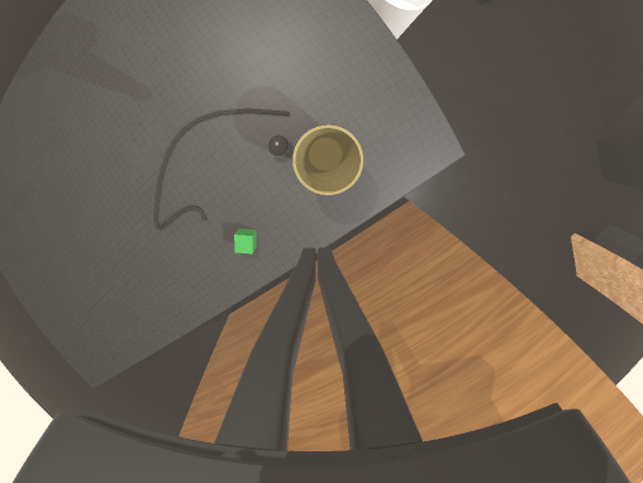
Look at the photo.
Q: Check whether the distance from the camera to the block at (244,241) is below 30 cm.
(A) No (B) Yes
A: A
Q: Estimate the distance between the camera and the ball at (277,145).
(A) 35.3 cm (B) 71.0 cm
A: A
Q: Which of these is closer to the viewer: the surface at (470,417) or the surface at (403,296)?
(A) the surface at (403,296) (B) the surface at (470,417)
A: B
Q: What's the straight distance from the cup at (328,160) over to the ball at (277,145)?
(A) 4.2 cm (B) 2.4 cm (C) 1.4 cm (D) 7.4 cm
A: D
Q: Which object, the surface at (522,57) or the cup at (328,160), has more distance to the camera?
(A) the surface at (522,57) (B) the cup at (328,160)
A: A
